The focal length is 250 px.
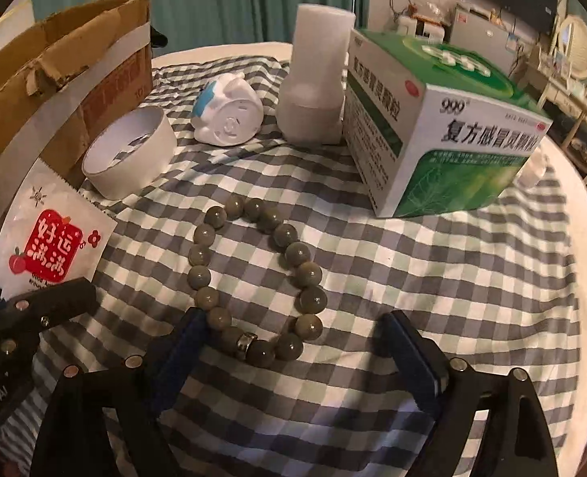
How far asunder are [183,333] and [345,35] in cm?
15.8

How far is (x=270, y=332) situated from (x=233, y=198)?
0.243ft

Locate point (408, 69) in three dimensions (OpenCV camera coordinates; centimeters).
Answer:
(3.9, -5.7, 6.3)

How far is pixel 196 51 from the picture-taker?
330 millimetres

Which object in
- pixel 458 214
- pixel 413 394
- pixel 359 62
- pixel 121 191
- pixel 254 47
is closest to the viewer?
pixel 413 394

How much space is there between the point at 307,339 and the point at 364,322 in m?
0.025

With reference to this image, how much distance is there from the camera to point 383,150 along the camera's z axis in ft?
0.324

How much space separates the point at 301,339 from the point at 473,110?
11.1 centimetres

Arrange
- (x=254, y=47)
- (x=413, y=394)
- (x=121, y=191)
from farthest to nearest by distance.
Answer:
(x=254, y=47) > (x=121, y=191) > (x=413, y=394)

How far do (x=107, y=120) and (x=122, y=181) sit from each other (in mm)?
108

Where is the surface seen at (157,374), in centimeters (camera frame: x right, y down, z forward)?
(-4.4, 4.3, 6.2)

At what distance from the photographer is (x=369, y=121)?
0.345 feet

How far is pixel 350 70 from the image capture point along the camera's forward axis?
0.111 meters

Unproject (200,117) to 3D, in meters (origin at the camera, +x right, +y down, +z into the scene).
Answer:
(-0.060, -0.077, 0.137)

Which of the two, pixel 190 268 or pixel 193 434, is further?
pixel 190 268

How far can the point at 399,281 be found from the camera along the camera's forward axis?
4.08 inches

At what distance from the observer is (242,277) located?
0.365ft

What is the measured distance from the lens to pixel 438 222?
11.9 cm

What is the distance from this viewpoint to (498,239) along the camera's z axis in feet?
0.360

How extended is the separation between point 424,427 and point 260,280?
9.8cm

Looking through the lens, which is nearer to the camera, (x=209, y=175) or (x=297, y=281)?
(x=297, y=281)

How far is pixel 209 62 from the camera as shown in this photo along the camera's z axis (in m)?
0.238
